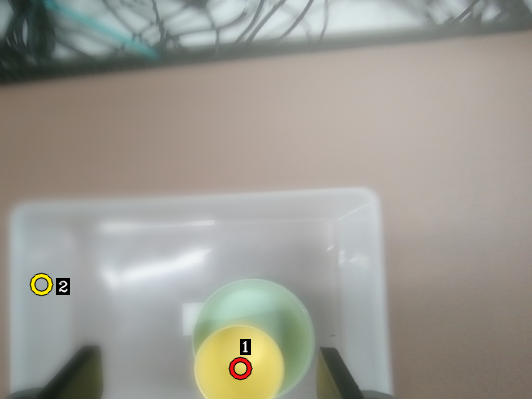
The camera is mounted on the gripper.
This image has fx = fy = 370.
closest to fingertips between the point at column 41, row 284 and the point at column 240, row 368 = the point at column 240, row 368
